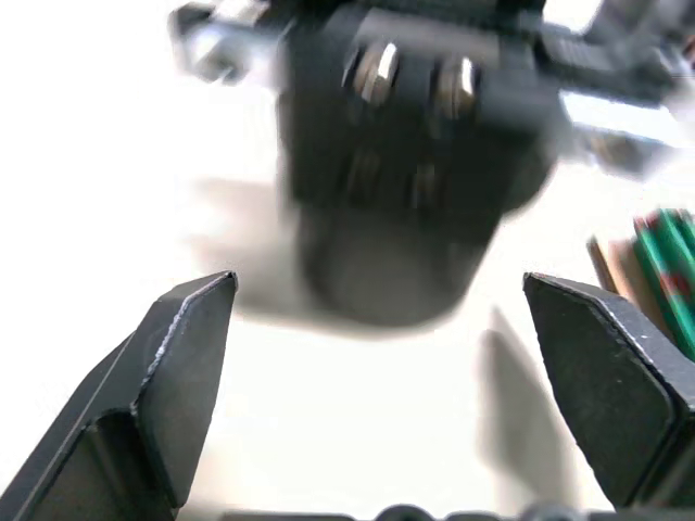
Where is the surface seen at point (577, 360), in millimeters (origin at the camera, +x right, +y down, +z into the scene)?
(43, 19, 79)

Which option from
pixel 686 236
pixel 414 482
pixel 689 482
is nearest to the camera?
pixel 689 482

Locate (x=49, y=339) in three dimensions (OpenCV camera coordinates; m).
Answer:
(-0.066, 0.018, 0.095)

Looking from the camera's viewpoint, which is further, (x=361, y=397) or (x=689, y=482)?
(x=361, y=397)

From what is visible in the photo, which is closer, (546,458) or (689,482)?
(689,482)

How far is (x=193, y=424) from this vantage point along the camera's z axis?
0.247 feet

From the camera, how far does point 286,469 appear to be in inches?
3.23

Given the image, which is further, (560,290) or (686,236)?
(686,236)

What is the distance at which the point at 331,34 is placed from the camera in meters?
0.061

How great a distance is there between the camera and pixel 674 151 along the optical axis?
63 mm

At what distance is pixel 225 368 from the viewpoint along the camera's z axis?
3.71 inches

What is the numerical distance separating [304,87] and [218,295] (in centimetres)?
4.8

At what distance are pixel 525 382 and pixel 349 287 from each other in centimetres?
4.7

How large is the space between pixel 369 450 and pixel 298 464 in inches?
0.57

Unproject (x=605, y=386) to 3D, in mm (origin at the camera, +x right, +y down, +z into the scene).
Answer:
(43, 21, 70)

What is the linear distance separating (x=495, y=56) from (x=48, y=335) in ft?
0.349

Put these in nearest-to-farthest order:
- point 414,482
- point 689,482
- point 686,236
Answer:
point 689,482 < point 414,482 < point 686,236

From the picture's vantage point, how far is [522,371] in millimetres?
101

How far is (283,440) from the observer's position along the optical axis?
0.086 m

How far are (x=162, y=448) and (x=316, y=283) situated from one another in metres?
0.057

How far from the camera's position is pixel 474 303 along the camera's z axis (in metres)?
0.113

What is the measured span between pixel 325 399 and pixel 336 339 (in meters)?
0.015

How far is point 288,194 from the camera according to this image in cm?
7.6
